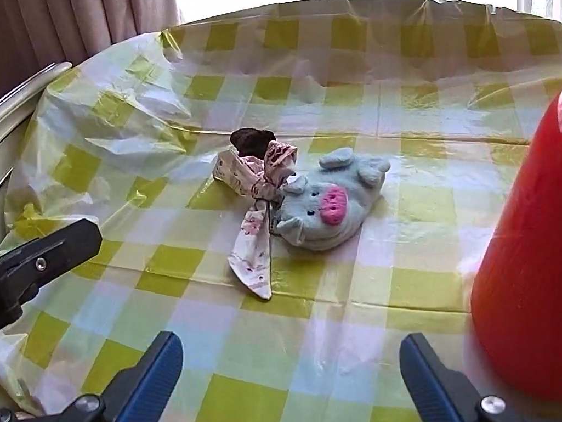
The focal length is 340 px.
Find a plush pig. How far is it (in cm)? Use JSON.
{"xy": [325, 206], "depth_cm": 27.0}
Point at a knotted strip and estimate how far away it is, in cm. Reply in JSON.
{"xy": [254, 217], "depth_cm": 30.5}
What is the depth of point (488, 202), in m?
0.29
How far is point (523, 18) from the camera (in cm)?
33.9
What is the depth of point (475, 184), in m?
0.31
